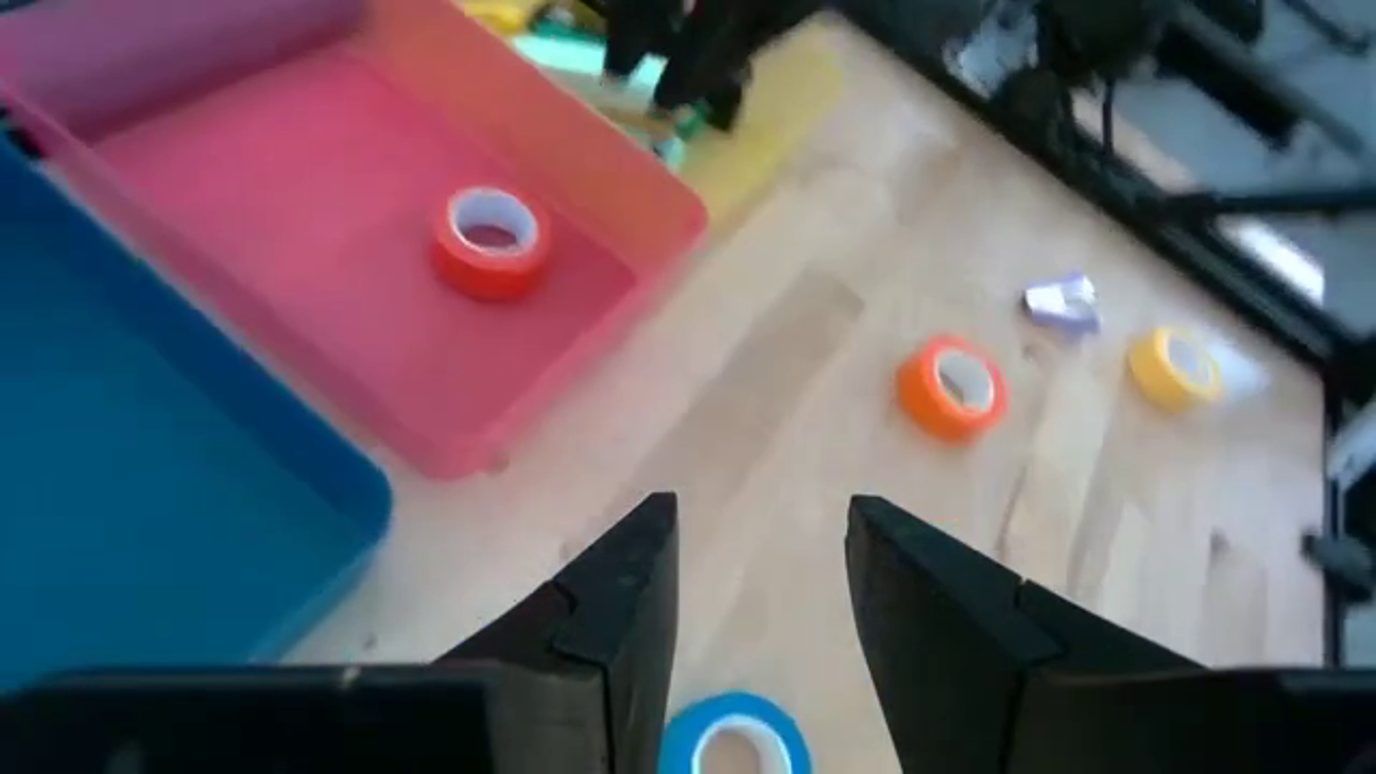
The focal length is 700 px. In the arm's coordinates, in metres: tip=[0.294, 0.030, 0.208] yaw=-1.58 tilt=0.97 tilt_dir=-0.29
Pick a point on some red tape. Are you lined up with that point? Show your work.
Red tape: at (489, 235)
Going straight down, the gripper lands at: (521, 708)
Error right in the picture ≈ -0.051 m
Error up in the picture ≈ 0.235 m
Picture right, in the arm's axes = (cos(yaw), sin(yaw)) = (cos(-1.58), sin(-1.58)) = (-0.009, -1.000)
Picture up, in the arm's axes = (-sin(yaw), cos(yaw)) = (1.000, -0.009)
Move = error right · picture right + error up · picture up = -0.051 · (-0.009, -1.000) + 0.235 · (1.000, -0.009) = (0.235, 0.049) m
Target = tip + move = (0.294, 0.030) + (0.235, 0.049) = (0.529, 0.079) m
Distance to move = √(0.235² + 0.049²) = 0.240 m
Lined up (within 0.02 m)? 0.240 ≥ 0.02, so no
